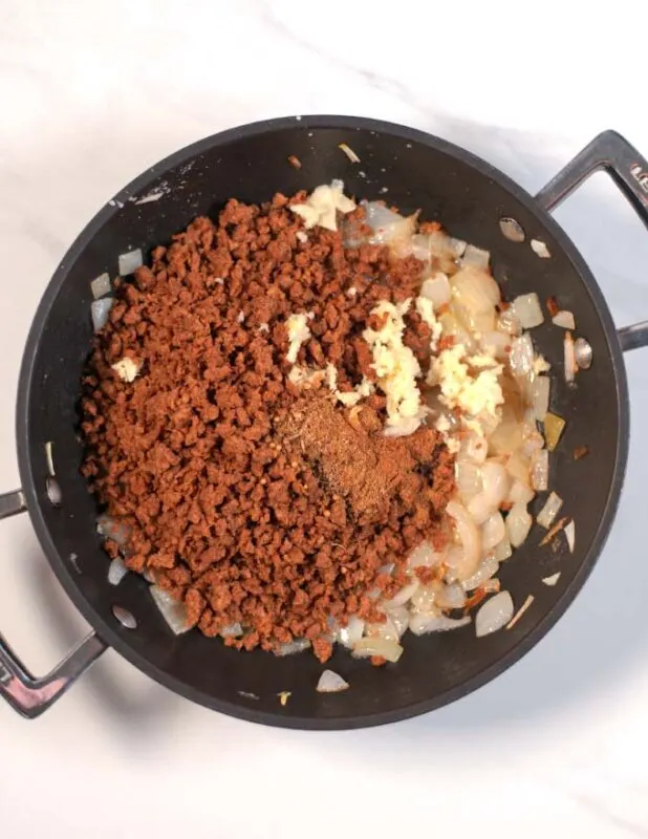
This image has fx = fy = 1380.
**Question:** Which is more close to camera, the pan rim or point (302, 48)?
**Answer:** the pan rim

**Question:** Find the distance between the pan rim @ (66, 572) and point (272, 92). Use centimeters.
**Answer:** about 27.9 centimetres

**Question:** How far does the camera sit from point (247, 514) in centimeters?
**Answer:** about 65.7 centimetres

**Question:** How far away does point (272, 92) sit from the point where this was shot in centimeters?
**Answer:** about 73.3 centimetres

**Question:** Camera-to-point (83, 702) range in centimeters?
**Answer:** about 71.6 centimetres

